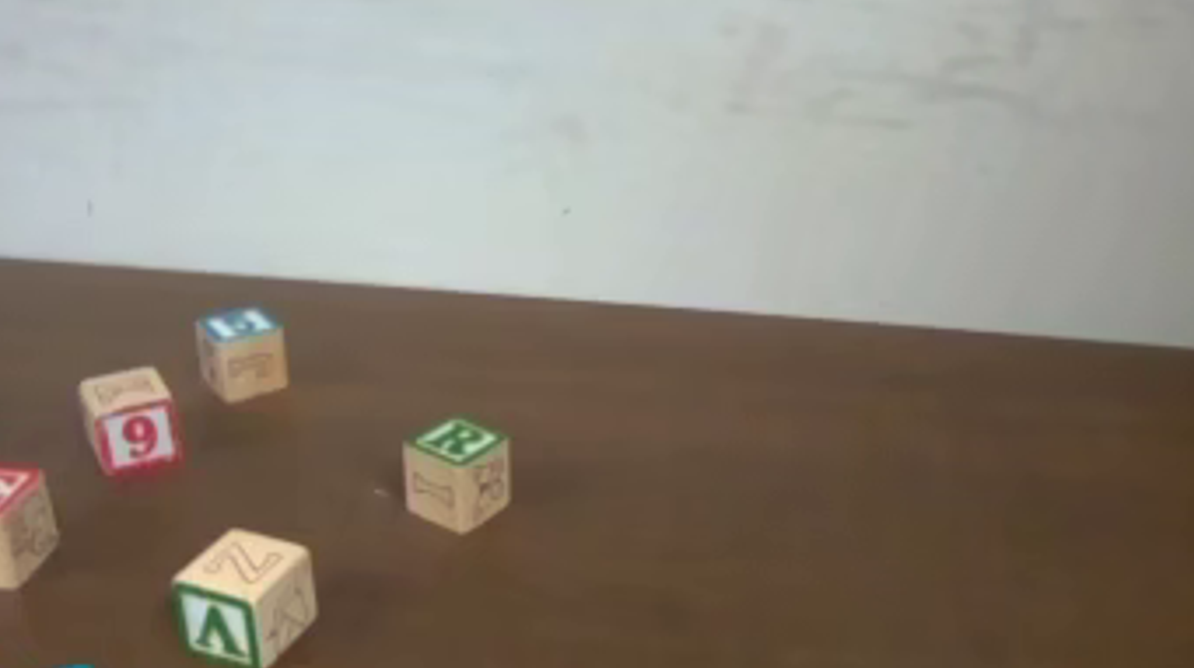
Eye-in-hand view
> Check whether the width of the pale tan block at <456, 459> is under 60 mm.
yes
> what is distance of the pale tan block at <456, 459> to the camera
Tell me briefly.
Maybe 426 mm.
